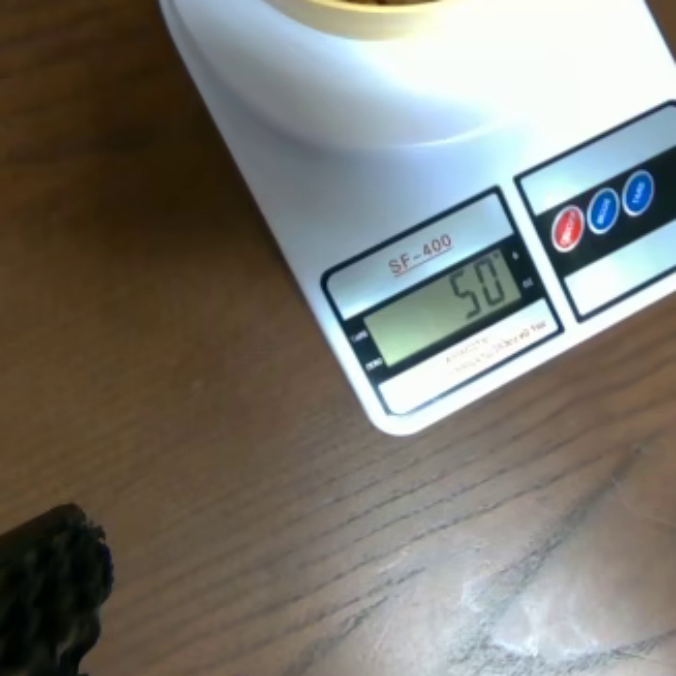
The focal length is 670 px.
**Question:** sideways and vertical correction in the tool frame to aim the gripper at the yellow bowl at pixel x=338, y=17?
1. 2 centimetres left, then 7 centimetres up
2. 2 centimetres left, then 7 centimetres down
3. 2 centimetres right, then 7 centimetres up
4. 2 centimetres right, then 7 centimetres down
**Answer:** 1

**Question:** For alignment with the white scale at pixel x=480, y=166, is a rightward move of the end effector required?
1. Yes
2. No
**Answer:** 1

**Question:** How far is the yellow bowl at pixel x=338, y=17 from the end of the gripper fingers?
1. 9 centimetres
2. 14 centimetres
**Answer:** 2

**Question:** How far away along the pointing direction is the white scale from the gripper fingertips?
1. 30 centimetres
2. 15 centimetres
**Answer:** 2

